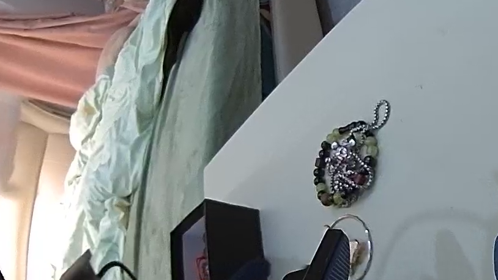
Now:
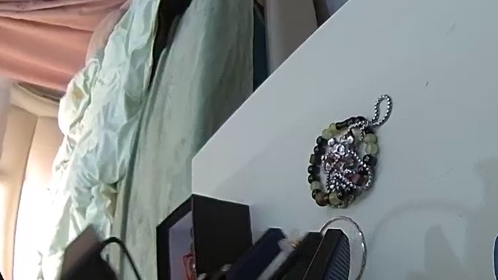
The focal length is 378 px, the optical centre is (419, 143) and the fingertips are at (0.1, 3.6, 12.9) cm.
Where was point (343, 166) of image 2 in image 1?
[346, 167]
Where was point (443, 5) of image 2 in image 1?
[436, 14]
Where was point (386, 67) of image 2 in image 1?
[385, 74]
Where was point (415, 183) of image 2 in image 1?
[418, 185]
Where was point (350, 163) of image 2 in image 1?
[352, 164]
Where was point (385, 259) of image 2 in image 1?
[390, 259]
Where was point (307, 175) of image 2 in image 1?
[313, 178]
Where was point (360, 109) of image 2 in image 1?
[360, 114]
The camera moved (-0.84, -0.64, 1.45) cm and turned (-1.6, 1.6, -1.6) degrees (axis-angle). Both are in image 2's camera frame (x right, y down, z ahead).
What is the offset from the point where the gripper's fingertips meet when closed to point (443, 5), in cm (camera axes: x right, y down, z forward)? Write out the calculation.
Match in image 1: (436, 14)
Lens distortion: small
Corrected for the turn = (436, 14) rotated by (1.6, -1.6, 1.6) degrees = (429, 3)
Shift in x = 429 - 443 = -14 px
Pixels from centre = 429 - 419 = 10 px
Depth = (focal length * move right - pixels from centre * move ahead) / shift = (378 * (-0.84) - 10 * 1.45) / (-14) = (-317.52 - 14.5) / (-14) = -332.02 / (-14) = 23.7 cm
Right of the camera ≈ 1.6 cm
Down from the camera ≈ -9.1 cm
From the fingertips = (right, down, depth) - fingertips = (1.6, -9.1, 23.7) - (0.1, 3.6, 12.9) = (1.5, -12.7, 10.8) cm
Is that point where the fingertips would close? no
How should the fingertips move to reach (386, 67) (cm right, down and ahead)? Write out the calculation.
Match in image 1: (385, 74)
Lens distortion: small
Corrected for the turn = (385, 74) rotated by (1.6, -1.6, 1.6) degrees = (376, 62)
Shift in x = 376 - 386 = -10 px
Pixels from centre = 376 - 419 = -43 px
Depth = (focal length * move right - pixels from centre * move ahead) / shift = (378 * (-0.84) - (-43) * 1.45) / (-10) = (-317.52 - (-62.35)) / (-10) = -255.17 / (-10) = 25.5 cm
Right of the camera = (x - centre x) * depth / focal length = (386 - 419) * 25.5 / 378 = -2.2 cm
Down from the camera = (y - centre y) * depth / focal length = (67 - 143) * 25.5 / 378 = -5.1 cm
From the fingertips = (right, down, depth) - fingertips = (-2.2, -5.1, 25.5) - (0.1, 3.6, 12.9) = (-2.3, -8.7, 12.6) cm
Is that point where the fingertips would close? no
